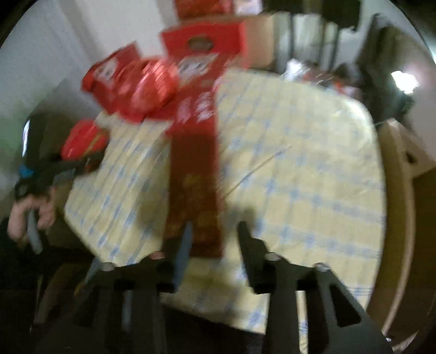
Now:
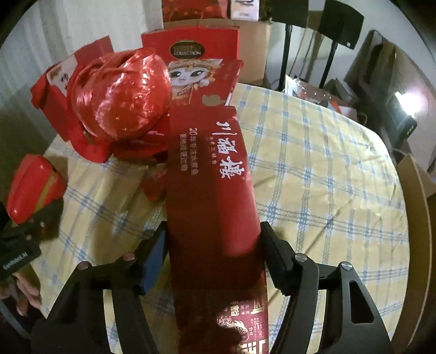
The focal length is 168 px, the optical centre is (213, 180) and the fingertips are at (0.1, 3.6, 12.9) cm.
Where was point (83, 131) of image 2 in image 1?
[123, 108]
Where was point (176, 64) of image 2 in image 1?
[188, 58]
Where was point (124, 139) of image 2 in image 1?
[148, 113]
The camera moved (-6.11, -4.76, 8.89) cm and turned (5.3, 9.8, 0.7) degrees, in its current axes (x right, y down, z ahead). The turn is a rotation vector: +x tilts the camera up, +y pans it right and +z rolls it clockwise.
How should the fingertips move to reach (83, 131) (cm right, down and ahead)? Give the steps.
In image 1: (123, 108)
Lens distortion: too large to triangulate
Depth by eye ≈ 13.5 cm
Right of the camera ≈ -14.0 cm
Down from the camera ≈ -5.3 cm
Offset = (right, down, depth) − fingertips = (-14.0, -5.3, 13.5) − (0.1, 3.6, 12.9) = (-14.1, -8.9, 0.6) cm
Would the fingertips close on that exact spot? no
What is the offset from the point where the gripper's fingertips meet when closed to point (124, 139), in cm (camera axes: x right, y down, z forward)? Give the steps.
In image 1: (148, 113)
Lens distortion: too large to triangulate
Depth by eye ≈ 14.7 cm
Right of the camera ≈ -8.9 cm
Down from the camera ≈ -4.2 cm
Offset = (right, down, depth) − fingertips = (-8.9, -4.2, 14.7) − (0.1, 3.6, 12.9) = (-9.0, -7.8, 1.8) cm
Would the fingertips close on that exact spot? no
